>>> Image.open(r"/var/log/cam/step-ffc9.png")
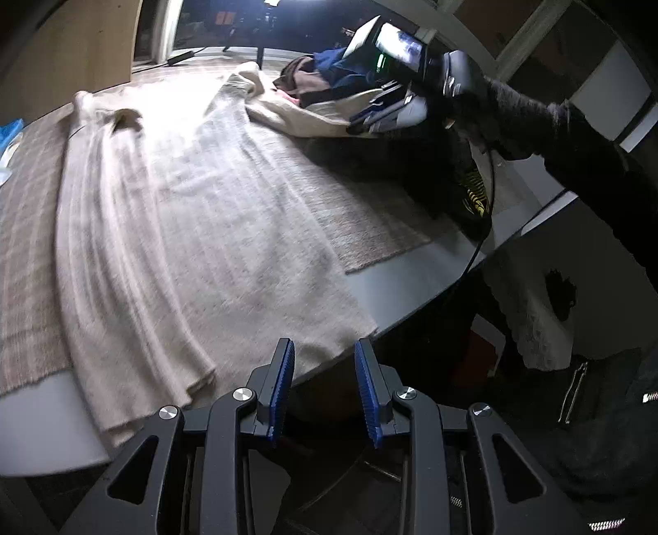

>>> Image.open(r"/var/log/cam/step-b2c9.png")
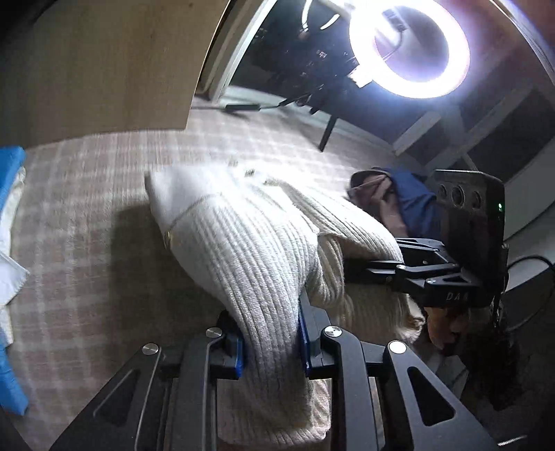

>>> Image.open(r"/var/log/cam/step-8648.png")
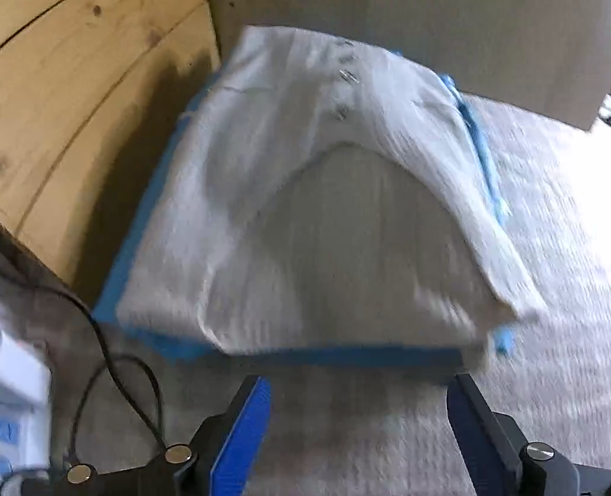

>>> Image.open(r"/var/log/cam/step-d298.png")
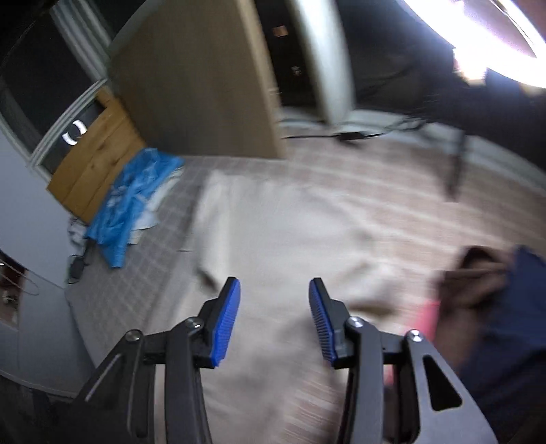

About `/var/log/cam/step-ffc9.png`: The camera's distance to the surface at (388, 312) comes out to 9.6 inches.
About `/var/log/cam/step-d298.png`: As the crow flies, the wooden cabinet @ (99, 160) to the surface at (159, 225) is 15.2 inches.
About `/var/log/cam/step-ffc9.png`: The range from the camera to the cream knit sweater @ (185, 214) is 7.9 inches.
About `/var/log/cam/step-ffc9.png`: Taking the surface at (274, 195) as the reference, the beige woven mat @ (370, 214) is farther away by 2.0 inches.
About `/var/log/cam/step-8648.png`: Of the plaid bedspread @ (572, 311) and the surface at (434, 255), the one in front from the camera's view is the surface at (434, 255).
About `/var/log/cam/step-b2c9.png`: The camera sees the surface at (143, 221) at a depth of 8.0 inches.
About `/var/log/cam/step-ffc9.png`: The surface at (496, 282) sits 31.7 inches from the camera.
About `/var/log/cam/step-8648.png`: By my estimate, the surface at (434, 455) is 7.4 inches from the camera.
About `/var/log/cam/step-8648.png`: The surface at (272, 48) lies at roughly 10.7 inches from the camera.
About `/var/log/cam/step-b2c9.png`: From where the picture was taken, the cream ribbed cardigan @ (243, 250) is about 3.7 inches away.
